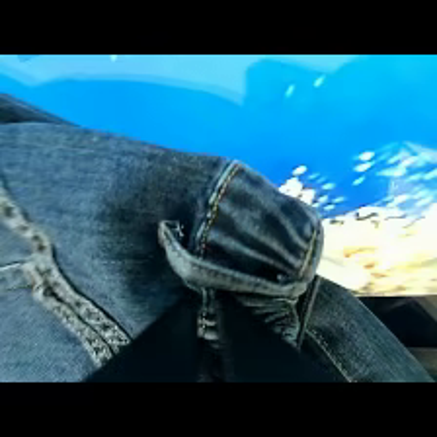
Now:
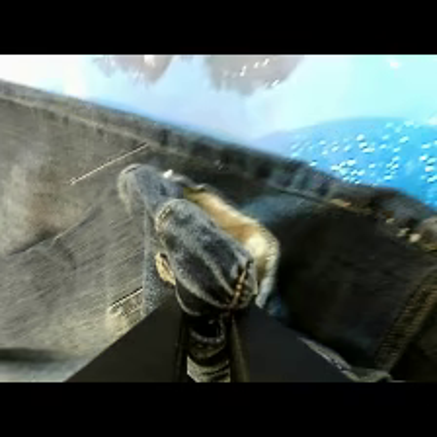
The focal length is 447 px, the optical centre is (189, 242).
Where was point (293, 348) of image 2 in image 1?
on the gripper
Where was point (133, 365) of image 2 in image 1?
on the gripper
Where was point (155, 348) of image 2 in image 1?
on the gripper
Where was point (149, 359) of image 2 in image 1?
on the gripper
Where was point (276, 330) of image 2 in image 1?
on the gripper
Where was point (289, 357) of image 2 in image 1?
on the gripper
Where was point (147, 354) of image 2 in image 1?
on the gripper
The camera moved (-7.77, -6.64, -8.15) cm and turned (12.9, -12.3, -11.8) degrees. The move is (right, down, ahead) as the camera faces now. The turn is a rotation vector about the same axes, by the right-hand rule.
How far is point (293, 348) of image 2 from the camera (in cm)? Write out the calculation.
In image 1: it moves with the camera, so can't triangulate
Estimated depth: about 11.6 cm
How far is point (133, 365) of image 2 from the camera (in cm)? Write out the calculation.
In image 1: it moves with the camera, so can't triangulate
Estimated depth: about 10.6 cm
